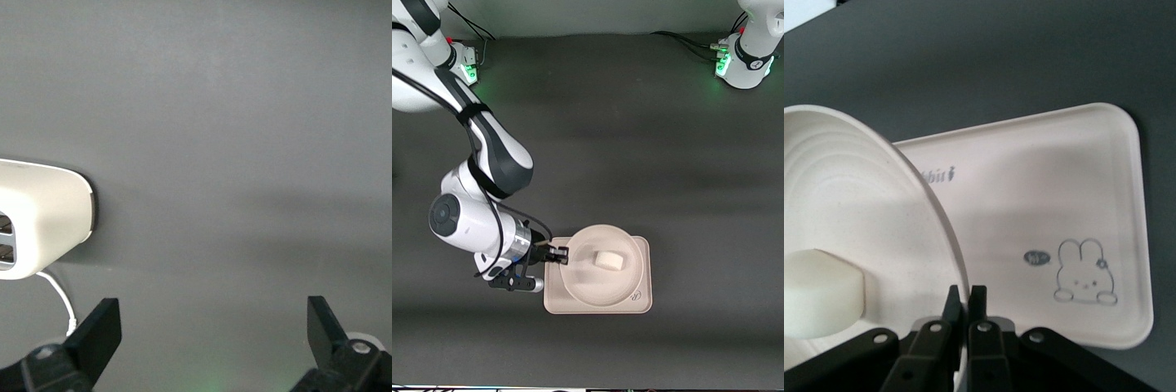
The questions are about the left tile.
So is the white toaster at (26, 217) left of the fingers, or right of them?

left

Tell me the distance from the camera to the white toaster at (26, 217). (Unit: meters) Leave out the unit.

0.410

